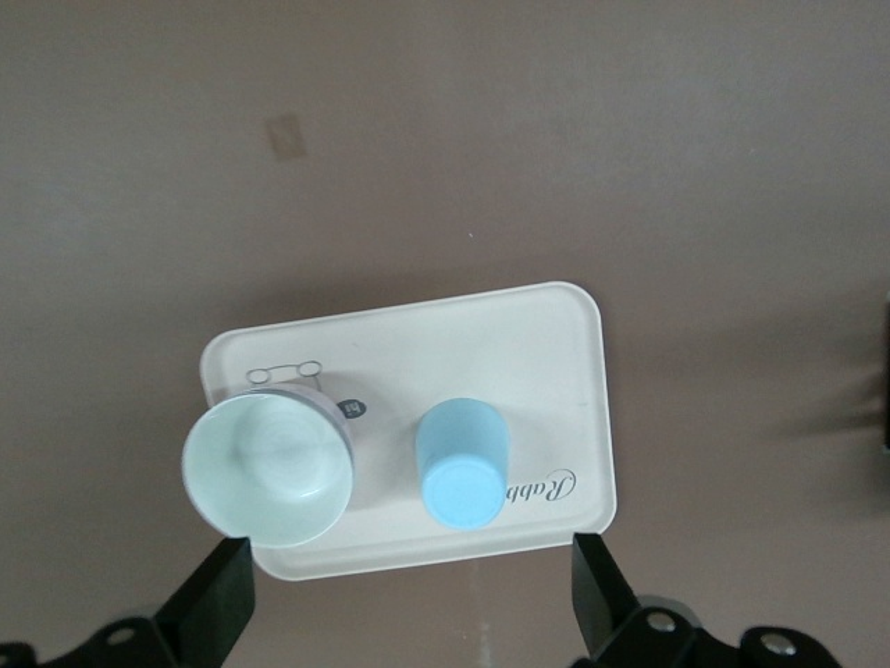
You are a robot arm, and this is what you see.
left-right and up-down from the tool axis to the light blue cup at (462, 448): right 19 mm / down 26 mm
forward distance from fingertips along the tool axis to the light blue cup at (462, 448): 189 mm
